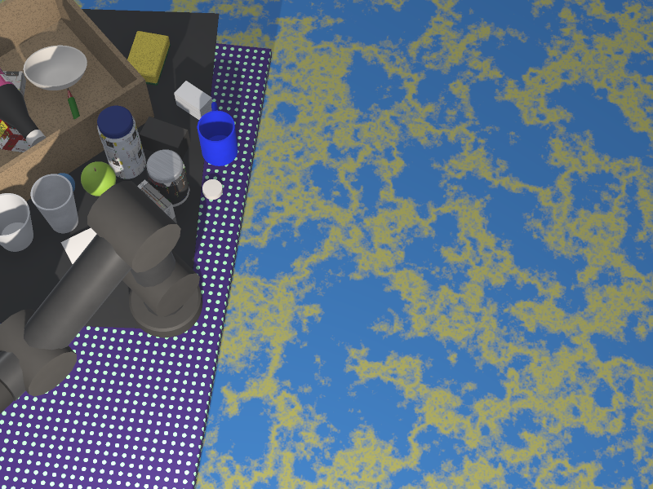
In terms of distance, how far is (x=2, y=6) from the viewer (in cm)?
207.6

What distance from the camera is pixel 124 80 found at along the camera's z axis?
208.9 cm

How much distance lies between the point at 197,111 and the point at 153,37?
18.6 cm

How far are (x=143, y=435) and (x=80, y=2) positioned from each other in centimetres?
158.3

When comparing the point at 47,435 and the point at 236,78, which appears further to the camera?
the point at 236,78

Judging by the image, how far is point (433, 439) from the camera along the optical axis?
2537mm

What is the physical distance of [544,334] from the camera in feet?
8.682

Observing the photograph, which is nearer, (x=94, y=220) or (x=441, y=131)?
(x=94, y=220)

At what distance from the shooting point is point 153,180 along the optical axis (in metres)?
1.960

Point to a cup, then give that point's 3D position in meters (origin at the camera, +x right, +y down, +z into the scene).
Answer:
(54, 196), at (-0.469, -0.082, 1.989)

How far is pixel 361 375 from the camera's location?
260.3cm

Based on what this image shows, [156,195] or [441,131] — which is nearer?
[156,195]

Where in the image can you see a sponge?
(149, 55)

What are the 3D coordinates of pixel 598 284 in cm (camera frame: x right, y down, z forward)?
(63.7, 9.5, 270.1)

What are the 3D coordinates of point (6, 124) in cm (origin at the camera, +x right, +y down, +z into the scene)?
(-56.0, -21.0, 201.7)

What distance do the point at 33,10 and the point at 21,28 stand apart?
0.044m

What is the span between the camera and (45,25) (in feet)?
7.184

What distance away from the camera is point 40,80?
2130mm

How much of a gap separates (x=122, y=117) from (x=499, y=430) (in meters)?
1.135
